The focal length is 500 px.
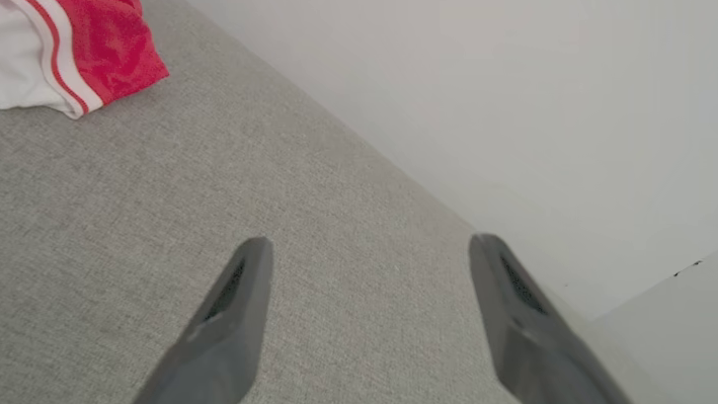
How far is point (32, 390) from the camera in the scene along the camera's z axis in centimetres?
16.9

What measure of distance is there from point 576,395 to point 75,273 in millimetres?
193

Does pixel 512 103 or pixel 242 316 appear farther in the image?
pixel 512 103

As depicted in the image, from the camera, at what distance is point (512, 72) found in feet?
1.95

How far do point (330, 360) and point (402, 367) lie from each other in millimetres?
51

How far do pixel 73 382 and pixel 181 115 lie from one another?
0.16 metres

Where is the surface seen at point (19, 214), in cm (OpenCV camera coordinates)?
(-13.3, 0.5, 19.9)

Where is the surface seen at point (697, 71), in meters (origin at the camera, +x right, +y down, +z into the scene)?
(0.413, -0.159, 0.583)

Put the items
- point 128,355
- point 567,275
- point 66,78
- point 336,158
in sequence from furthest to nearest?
point 567,275, point 336,158, point 66,78, point 128,355

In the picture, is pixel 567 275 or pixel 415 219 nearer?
pixel 415 219

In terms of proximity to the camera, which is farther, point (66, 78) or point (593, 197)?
point (593, 197)

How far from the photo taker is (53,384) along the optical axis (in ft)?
0.57

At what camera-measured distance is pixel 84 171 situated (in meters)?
0.23

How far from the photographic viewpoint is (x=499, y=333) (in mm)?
83

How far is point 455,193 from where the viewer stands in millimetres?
706

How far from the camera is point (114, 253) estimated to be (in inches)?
8.45

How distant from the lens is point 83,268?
202 millimetres

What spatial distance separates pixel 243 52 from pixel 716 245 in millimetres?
760

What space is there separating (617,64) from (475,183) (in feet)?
0.76

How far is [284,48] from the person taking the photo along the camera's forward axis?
58.3 cm

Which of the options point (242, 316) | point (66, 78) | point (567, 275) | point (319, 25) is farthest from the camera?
point (567, 275)

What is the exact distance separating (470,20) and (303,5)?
19.0cm

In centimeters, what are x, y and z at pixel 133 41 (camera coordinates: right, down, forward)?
(-12.1, -8.7, 26.6)
